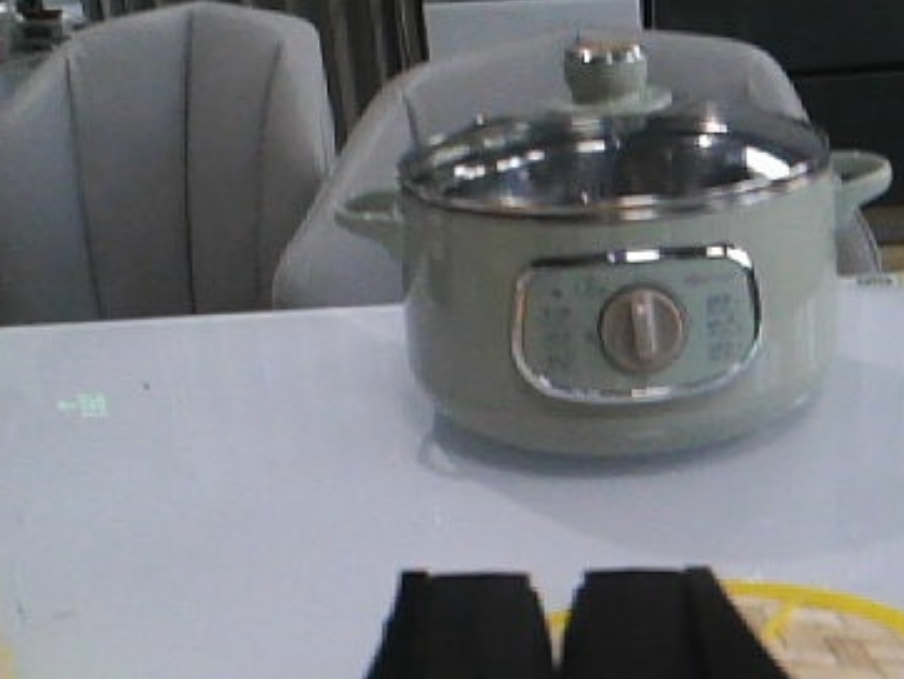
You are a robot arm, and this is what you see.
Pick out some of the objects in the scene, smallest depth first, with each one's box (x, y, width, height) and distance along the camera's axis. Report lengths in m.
1. green electric cooking pot: [337, 102, 555, 352]; 0.590 m
2. gray upholstered chair: [272, 30, 607, 277]; 0.997 m

